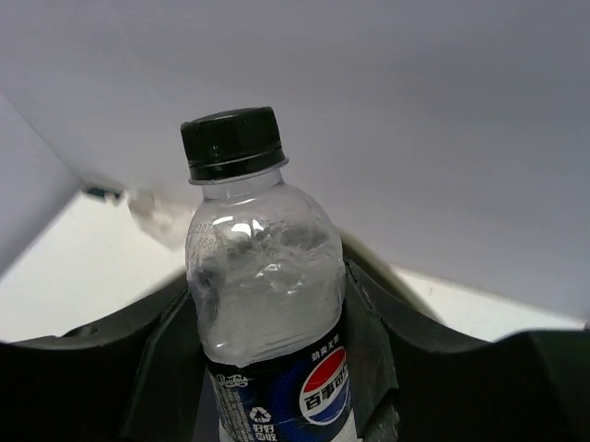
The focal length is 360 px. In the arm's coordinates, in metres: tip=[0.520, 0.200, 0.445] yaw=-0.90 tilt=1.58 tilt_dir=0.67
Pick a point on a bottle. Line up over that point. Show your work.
Bottle: at (265, 266)
Going straight down, the gripper lands at: (280, 266)
Offset right in the image ≈ 0.003 m
Offset up in the image ≈ -0.025 m
Image right, in the arm's axes = (cos(yaw), sin(yaw)) = (cos(-0.90), sin(-0.90)) = (0.622, -0.783)
Image up, in the arm's axes = (-sin(yaw), cos(yaw)) = (0.783, 0.622)
Move = offset right × image right + offset up × image up = 0.003 × (0.622, -0.783) + (-0.025) × (0.783, 0.622) = (-0.018, -0.018) m
Target = tip + move = (0.520, 0.200) + (-0.018, -0.018) = (0.502, 0.182) m
Distance to move = √((-0.018)² + (-0.018)²) = 0.025 m
Lined up before the move (within 0.02 m)? 0.025 ≥ 0.02, so no
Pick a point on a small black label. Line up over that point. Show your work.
Small black label: at (291, 398)
Going straight down, the gripper lands at: (280, 266)
Offset right in the image ≈ 0.006 m
Offset up in the image ≈ -0.053 m
Image right, in the arm's axes = (cos(yaw), sin(yaw)) = (cos(-0.90), sin(-0.90)) = (0.622, -0.783)
Image up, in the arm's axes = (-sin(yaw), cos(yaw)) = (0.783, 0.622)
Move = offset right × image right + offset up × image up = 0.006 × (0.622, -0.783) + (-0.053) × (0.783, 0.622) = (-0.038, -0.038) m
Target = tip + move = (0.520, 0.200) + (-0.038, -0.038) = (0.482, 0.162) m
Distance to move = √((-0.038)² + (-0.038)²) = 0.054 m
Lined up before the move (within 0.02 m)? 0.054 ≥ 0.02, so no
